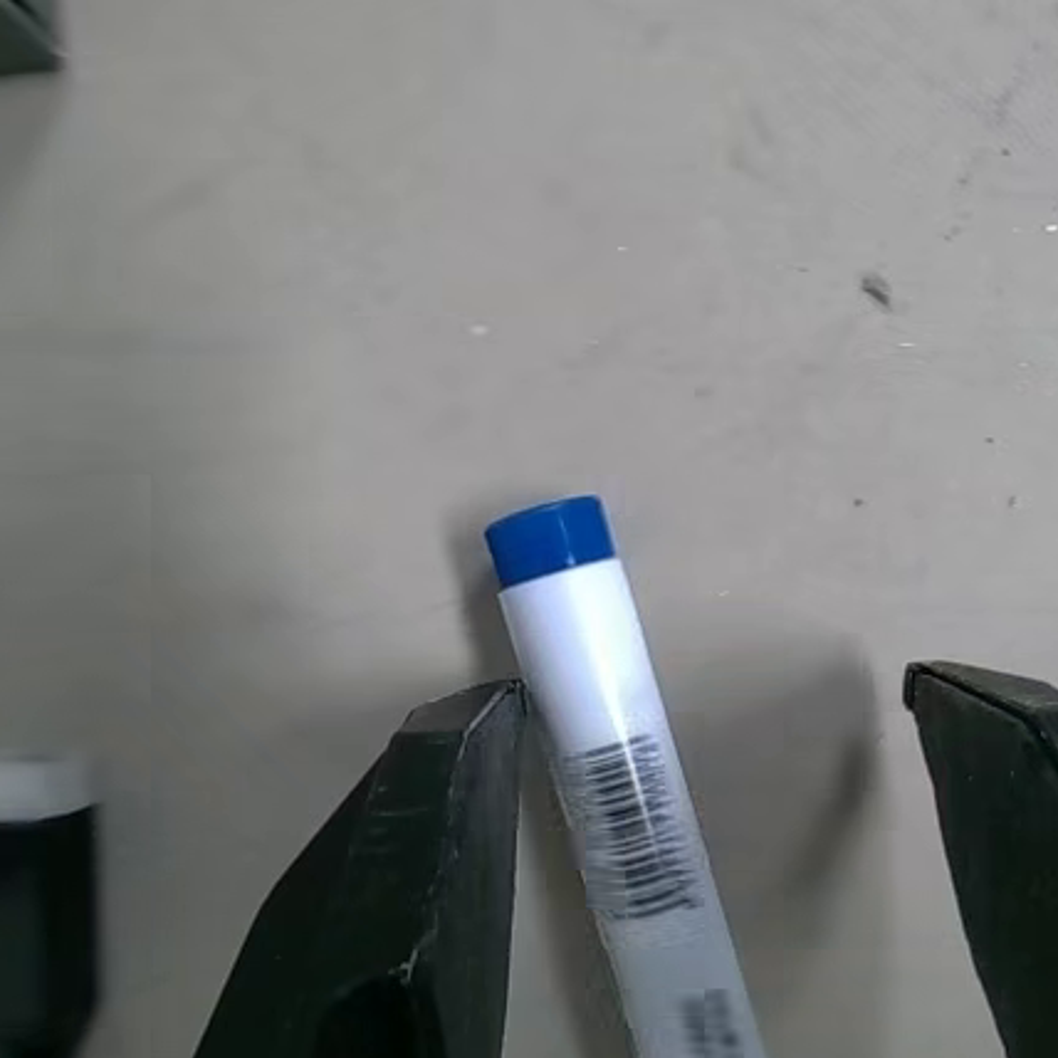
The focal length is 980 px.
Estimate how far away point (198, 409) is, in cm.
11.6
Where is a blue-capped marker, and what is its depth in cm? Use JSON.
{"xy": [619, 804], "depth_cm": 10.6}
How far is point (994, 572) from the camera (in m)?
0.12
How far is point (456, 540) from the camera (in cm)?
11.8
